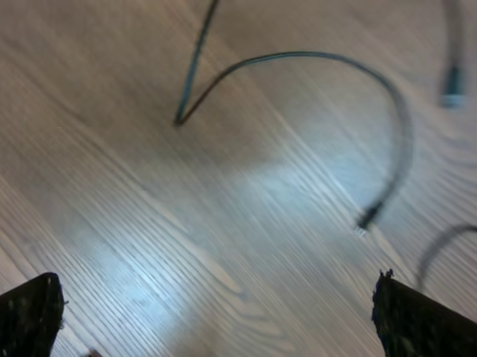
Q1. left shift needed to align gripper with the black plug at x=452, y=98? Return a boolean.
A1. False

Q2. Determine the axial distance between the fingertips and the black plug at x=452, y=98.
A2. Looks like 252mm.

